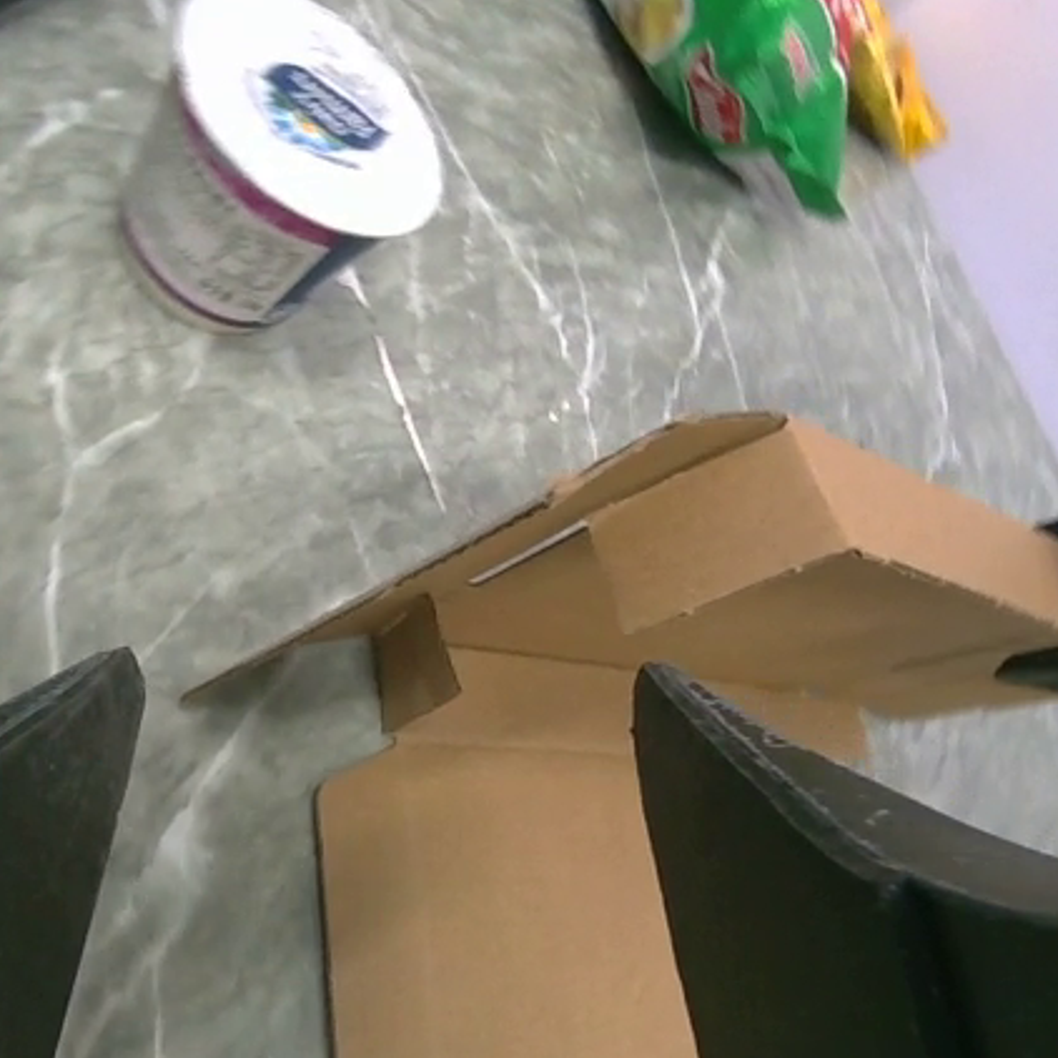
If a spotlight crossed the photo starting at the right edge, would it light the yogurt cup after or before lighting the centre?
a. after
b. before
a.
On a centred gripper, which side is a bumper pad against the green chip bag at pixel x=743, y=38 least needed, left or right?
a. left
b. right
a.
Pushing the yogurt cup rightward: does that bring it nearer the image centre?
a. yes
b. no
a.
